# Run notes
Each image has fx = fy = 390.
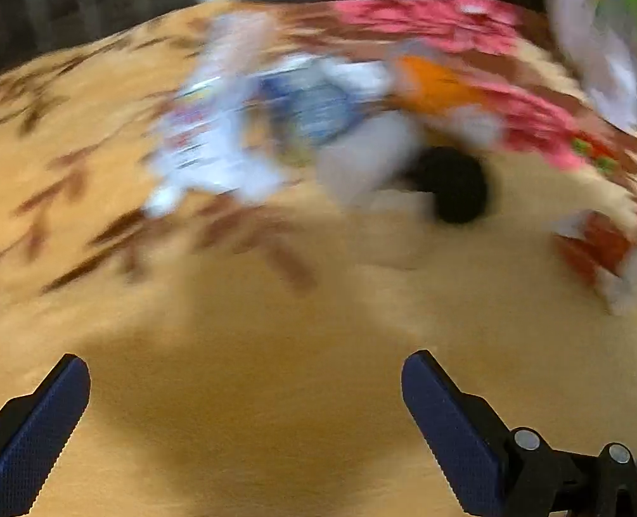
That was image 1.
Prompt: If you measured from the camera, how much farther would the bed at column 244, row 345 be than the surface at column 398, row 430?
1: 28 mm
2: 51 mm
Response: 1

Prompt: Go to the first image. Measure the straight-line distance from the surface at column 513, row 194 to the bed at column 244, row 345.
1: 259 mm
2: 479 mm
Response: 1

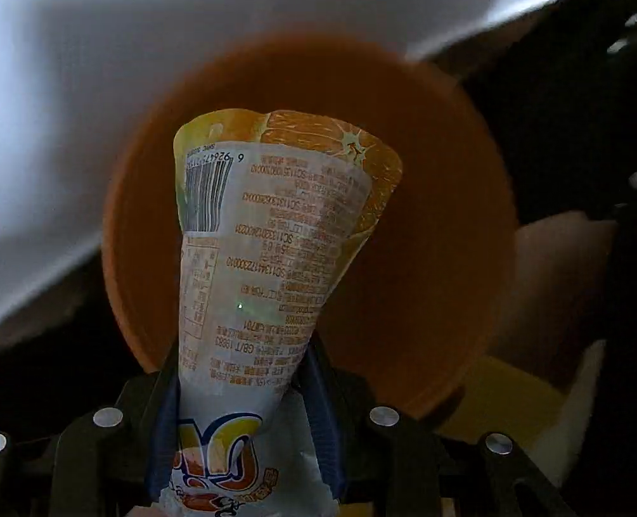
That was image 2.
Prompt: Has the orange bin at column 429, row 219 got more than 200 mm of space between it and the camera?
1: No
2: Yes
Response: 2

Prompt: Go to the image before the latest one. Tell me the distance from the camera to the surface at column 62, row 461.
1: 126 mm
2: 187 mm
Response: 1

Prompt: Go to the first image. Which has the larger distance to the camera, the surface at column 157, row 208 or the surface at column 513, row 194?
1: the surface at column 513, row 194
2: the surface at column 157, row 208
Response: 1

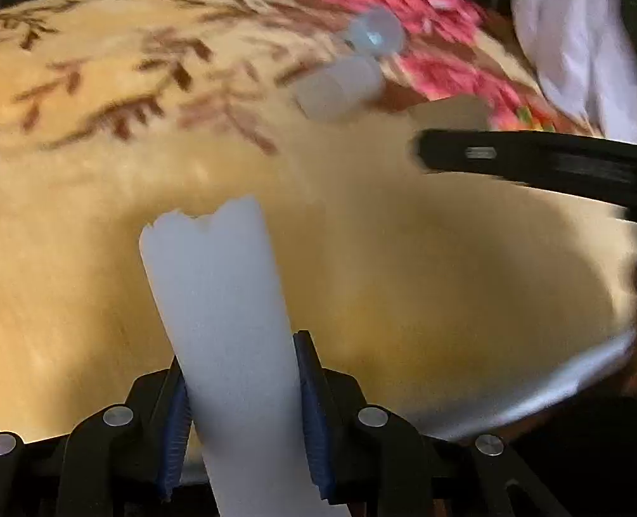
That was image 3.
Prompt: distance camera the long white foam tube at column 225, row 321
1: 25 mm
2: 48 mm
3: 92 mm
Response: 3

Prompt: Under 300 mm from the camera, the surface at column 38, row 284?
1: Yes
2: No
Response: 1

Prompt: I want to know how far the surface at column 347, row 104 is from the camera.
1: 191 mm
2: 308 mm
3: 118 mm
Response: 2

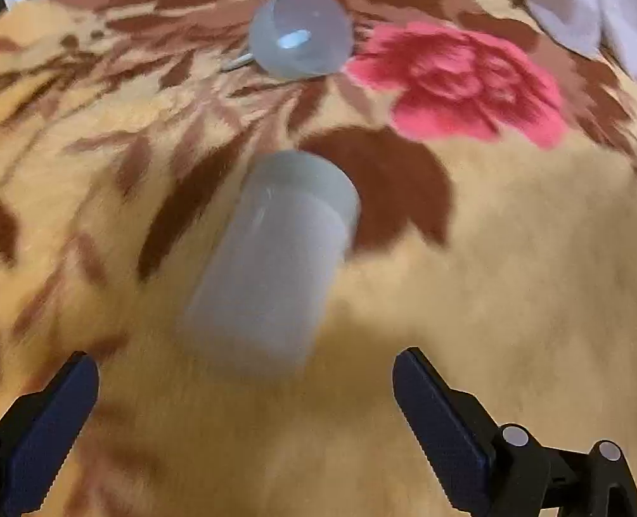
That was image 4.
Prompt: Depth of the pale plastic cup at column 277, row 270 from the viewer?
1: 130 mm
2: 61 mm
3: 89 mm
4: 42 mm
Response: 1

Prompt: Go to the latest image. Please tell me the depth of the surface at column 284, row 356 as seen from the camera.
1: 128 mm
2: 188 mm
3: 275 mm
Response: 1

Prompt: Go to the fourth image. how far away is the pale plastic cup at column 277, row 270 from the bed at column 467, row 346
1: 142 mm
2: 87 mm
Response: 2

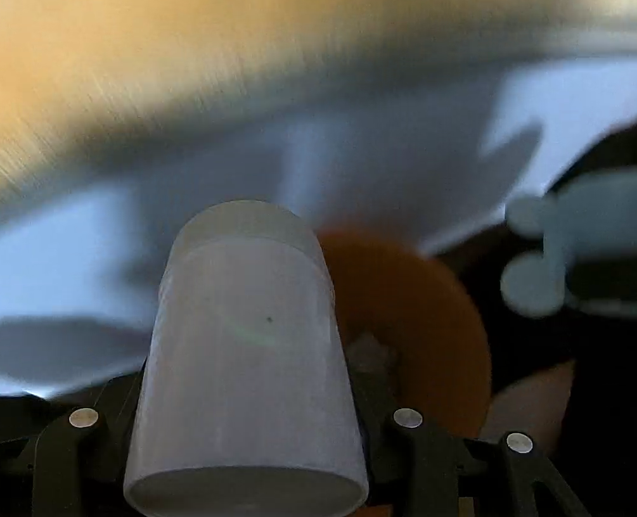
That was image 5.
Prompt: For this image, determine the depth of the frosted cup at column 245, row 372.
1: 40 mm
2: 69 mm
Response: 2

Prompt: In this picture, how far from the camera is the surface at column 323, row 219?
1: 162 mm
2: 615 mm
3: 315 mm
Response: 3

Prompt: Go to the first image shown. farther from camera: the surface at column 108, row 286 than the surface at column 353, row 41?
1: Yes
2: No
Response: 2

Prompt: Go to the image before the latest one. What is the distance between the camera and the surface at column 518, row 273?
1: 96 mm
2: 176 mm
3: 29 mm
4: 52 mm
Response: 2

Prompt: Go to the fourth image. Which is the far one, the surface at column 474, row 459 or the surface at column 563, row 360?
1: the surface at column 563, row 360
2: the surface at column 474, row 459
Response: 1

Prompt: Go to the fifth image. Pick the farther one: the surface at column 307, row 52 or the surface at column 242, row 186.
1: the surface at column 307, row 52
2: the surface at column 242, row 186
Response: 2

